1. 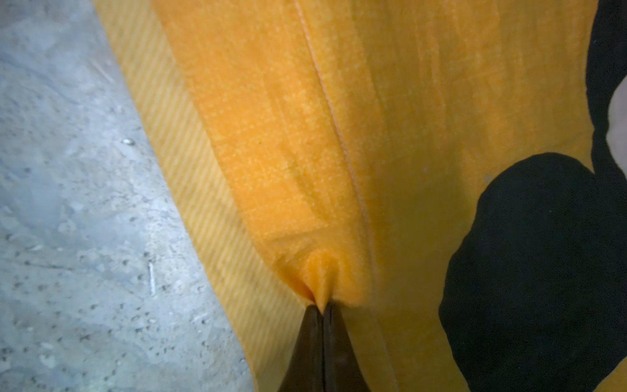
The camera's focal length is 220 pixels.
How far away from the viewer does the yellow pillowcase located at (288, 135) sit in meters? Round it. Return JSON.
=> {"result_m": 0.07}
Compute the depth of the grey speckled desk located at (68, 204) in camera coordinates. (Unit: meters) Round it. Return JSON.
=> {"result_m": 0.07}
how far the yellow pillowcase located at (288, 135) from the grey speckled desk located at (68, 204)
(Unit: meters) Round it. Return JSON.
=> {"result_m": 0.07}
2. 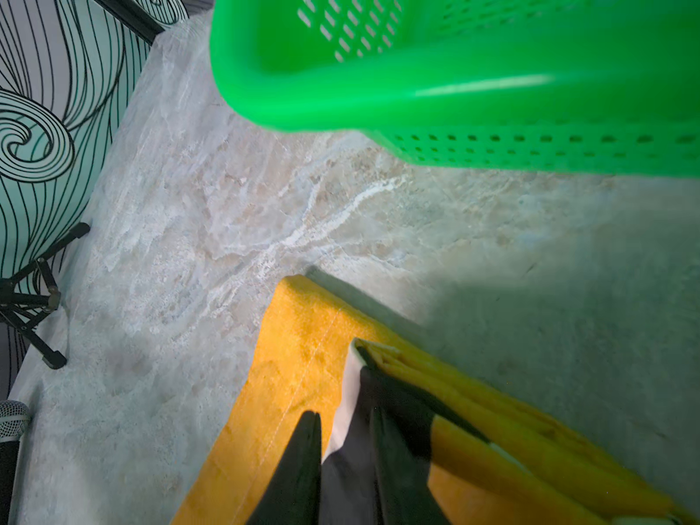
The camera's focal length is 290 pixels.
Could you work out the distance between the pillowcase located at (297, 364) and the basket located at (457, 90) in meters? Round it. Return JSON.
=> {"result_m": 0.14}
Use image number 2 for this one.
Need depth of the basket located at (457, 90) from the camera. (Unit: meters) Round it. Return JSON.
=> {"result_m": 0.06}
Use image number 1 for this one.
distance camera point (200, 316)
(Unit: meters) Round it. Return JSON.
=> {"result_m": 0.09}
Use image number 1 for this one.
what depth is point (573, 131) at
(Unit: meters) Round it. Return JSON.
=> {"result_m": 0.11}
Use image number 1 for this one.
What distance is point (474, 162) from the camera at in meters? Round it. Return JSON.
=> {"result_m": 0.10}
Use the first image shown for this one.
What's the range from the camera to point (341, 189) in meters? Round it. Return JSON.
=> {"result_m": 0.08}
